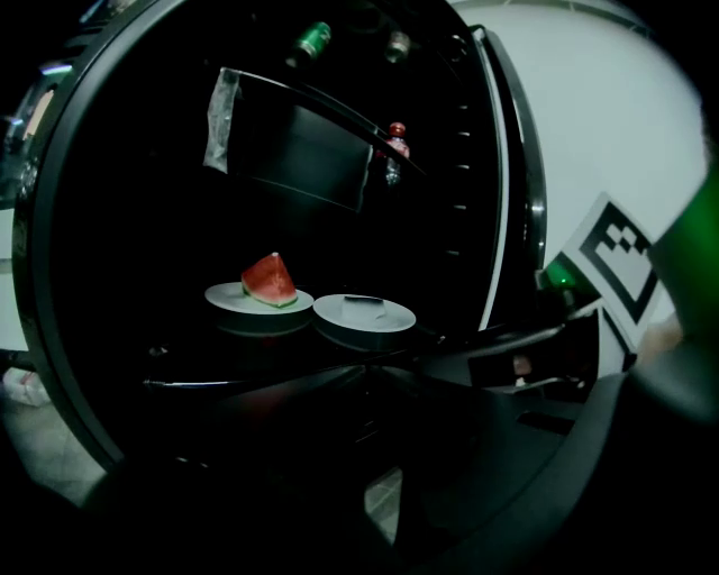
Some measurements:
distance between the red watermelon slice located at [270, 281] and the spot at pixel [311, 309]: 66 millimetres
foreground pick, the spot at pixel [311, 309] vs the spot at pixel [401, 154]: the spot at pixel [401, 154]
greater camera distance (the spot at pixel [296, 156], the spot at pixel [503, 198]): the spot at pixel [296, 156]
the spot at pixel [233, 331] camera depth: 144 millimetres
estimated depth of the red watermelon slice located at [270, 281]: 197 millimetres
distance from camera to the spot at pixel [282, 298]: 199 millimetres
